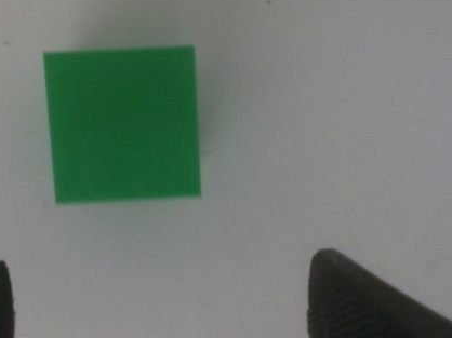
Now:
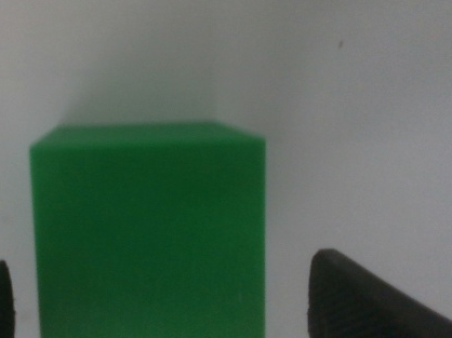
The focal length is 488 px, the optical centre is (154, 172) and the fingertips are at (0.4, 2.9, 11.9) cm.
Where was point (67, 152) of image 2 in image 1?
[68, 57]
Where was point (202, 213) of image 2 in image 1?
[155, 100]
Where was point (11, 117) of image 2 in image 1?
[32, 58]
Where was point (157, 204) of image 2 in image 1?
[125, 92]
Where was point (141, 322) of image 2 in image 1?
[116, 170]
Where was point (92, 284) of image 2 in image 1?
[83, 143]
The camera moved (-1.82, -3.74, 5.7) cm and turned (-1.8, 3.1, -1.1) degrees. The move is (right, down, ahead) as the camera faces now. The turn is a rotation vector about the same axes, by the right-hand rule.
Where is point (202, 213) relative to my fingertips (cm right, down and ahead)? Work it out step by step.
Same point in image 1: (155, 100)
Lens distortion: small
Corrected for the turn = (155, 100) rotated by (1.8, -3.1, 1.1) degrees = (130, 84)
Parallax in y = 84 - 213 = -129 px
Pixels from centre = 84 - 172 = -88 px
Depth = (focal length * move down - pixels from centre * move ahead) / parallax = (488 * (-3.74) - (-88) * 5.7) / (-129) = (-1825.12 - (-501.6)) / (-129) = -1323.52 / (-129) = 10.3 cm
Right of the camera = (x - centre x) * depth / focal length = (202 - 154) * 10.3 / 488 = 1.0 cm
Down from the camera = (y - centre y) * depth / focal length = (213 - 172) * 10.3 / 488 = 0.9 cm
Offset = (right, down, depth) - fingertips = (1.0, 0.9, 10.3) - (0.4, 2.9, 11.9) = (0.6, -2.0, -1.6) cm
Between the fingers? no
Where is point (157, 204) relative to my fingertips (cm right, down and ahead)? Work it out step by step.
Same point in image 1: (125, 92)
Lens distortion: small
Corrected for the turn = (125, 92) rotated by (1.8, -3.1, 1.1) degrees = (100, 75)
Parallax in y = 75 - 204 = -129 px
Pixels from centre = 75 - 172 = -97 px
Depth = (focal length * move down - pixels from centre * move ahead) / parallax = (488 * (-3.74) - (-97) * 5.7) / (-129) = (-1825.12 - (-552.9)) / (-129) = -1272.22 / (-129) = 9.9 cm
Right of the camera = (x - centre x) * depth / focal length = (157 - 154) * 9.9 / 488 = 0.1 cm
Down from the camera = (y - centre y) * depth / focal length = (204 - 172) * 9.9 / 488 = 0.6 cm
Offset = (right, down, depth) - fingertips = (0.1, 0.6, 9.9) - (0.4, 2.9, 11.9) = (-0.3, -2.3, -2.0) cm
Between the fingers? no
